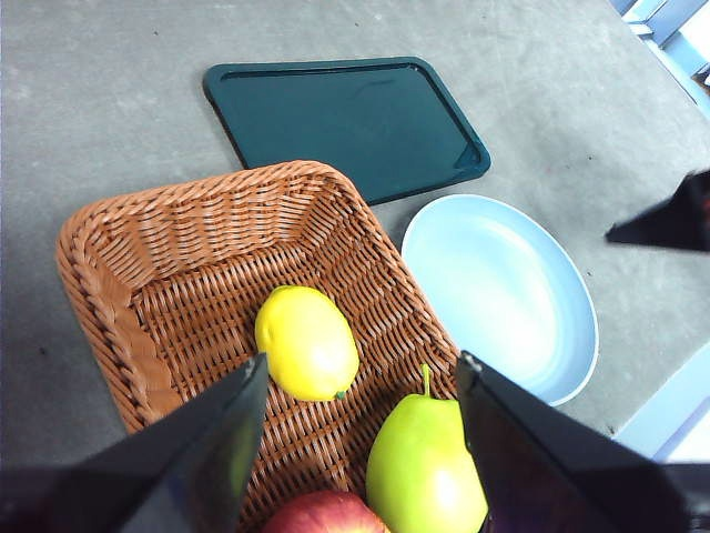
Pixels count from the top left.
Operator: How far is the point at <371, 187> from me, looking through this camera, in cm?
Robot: About 46 cm from the camera.
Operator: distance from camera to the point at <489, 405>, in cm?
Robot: 10 cm or so.
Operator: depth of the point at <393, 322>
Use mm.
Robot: 354 mm or so.
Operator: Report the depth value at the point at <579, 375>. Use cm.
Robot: I'd estimate 44 cm.
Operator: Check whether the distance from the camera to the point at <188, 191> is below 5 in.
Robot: no
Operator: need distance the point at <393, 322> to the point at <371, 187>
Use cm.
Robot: The distance is about 15 cm.
